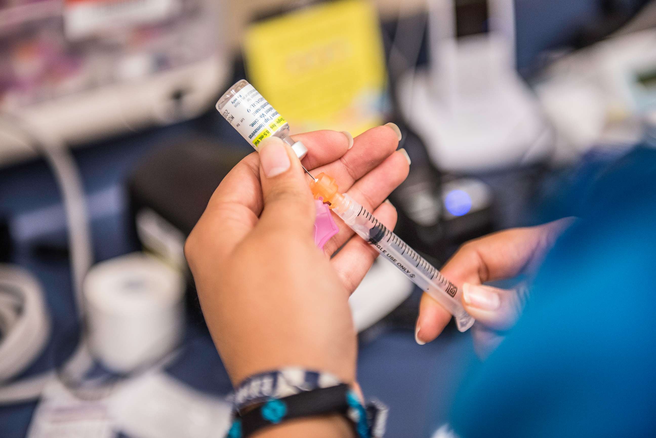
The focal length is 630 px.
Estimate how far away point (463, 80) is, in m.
0.46
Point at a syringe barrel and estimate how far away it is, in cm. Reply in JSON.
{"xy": [405, 260], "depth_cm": 25.8}
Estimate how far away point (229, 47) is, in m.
0.42
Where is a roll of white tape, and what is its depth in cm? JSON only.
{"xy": [134, 311], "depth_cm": 31.3}
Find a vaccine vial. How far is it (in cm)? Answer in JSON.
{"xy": [255, 117], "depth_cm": 22.8}
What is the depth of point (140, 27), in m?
0.38
